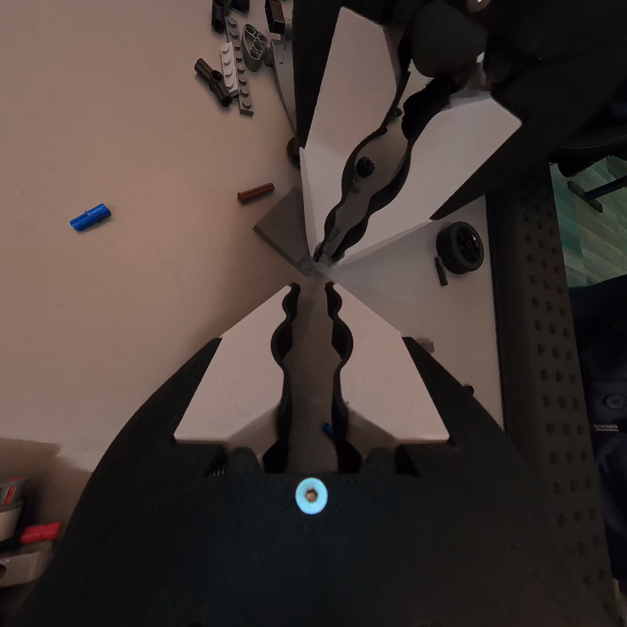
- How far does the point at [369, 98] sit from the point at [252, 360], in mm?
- ~94 millimeters
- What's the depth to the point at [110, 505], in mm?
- ~51 millimeters
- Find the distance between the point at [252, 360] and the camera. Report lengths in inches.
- ~3.3 inches
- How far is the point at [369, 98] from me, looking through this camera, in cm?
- ~8.7 centimeters
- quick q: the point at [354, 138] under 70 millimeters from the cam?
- no
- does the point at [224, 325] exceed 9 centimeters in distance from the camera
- yes
